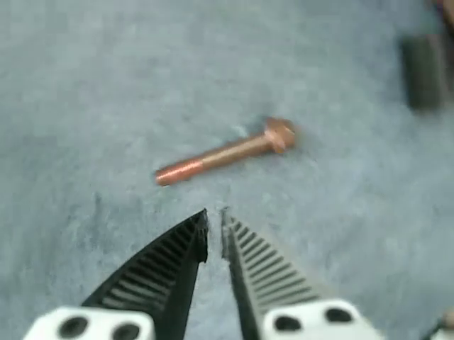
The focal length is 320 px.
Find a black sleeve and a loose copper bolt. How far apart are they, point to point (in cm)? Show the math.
Black sleeve: pixel (425, 70), depth ≈ 13.3 cm
Loose copper bolt: pixel (227, 152), depth ≈ 16.5 cm
Gap across the image ≈ 8.8 cm
Depth gap = 16.5 - 13.3 = 3.2 cm
Distance = sqrt(gap across the image^2 + depth gap^2) = sqrt(8.8^2 + 3.2^2) = 9.4 cm
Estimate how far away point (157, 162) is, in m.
0.17
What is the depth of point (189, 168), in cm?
17.1
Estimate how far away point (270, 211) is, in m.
0.18
